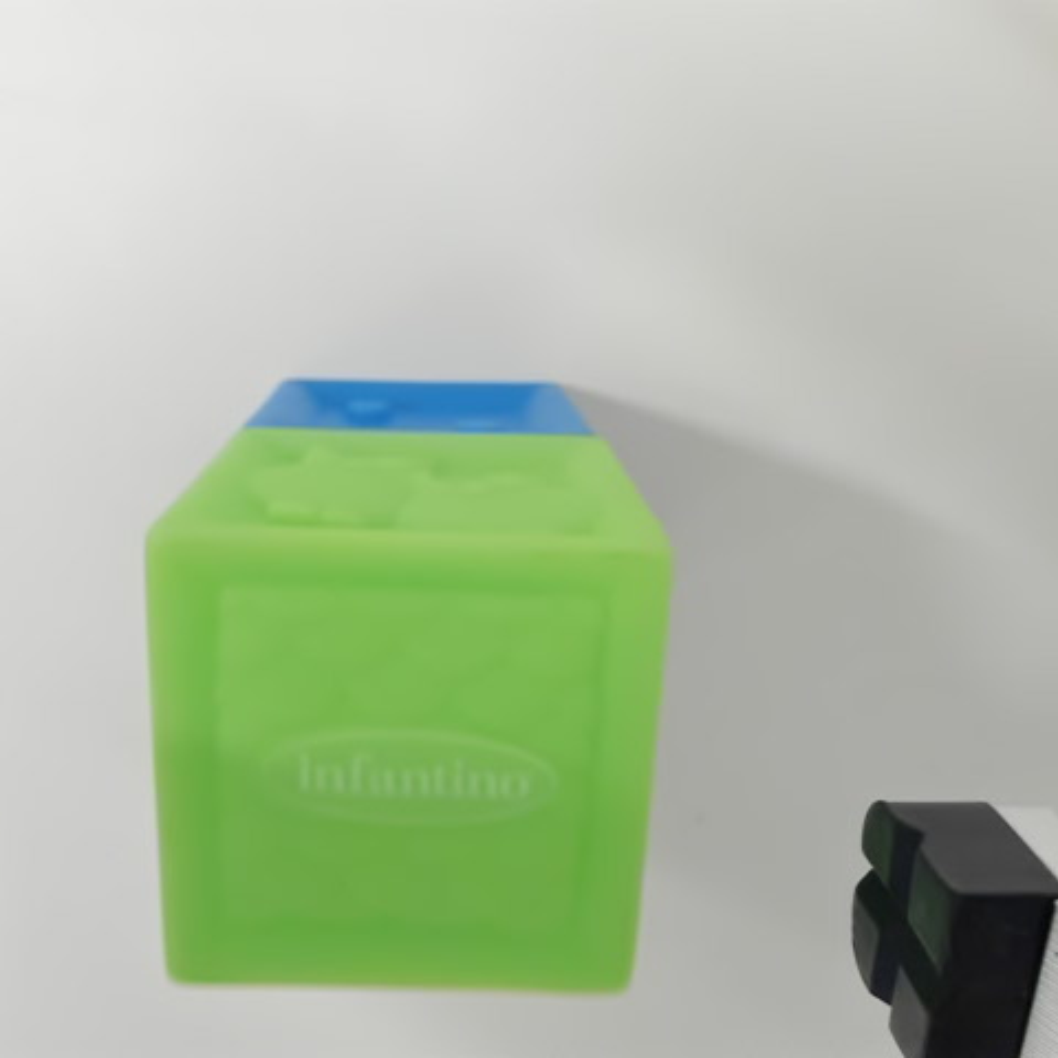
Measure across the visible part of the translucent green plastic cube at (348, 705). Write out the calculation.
Actual span ≈ 5.2 cm
Edges: (156, 701), (656, 712)
Span in the image = √((656 − 156)² + (712 − 701)²) = 500 px
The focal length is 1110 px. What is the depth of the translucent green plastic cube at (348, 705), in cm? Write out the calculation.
Distance = focal length × actual span / span in the image = 1110 × 5.2 / 500 = 11.5 cm
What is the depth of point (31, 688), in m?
0.231
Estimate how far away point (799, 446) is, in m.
0.217
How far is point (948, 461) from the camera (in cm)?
21.7
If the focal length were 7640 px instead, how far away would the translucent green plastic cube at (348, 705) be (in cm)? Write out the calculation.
Distance = focal length × actual span / span in the image = 7640 × 5.2 / 500 = 79.5 cm
